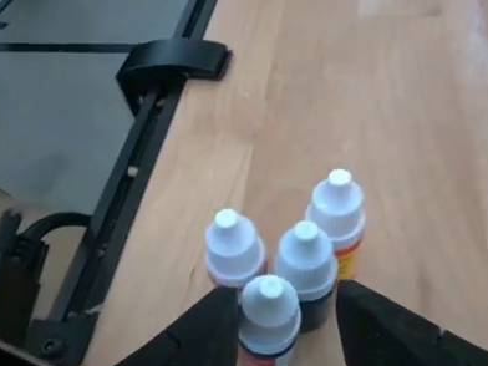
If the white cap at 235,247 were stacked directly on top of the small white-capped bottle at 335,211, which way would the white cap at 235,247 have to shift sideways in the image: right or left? Right.
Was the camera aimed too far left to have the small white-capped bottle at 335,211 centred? Yes.
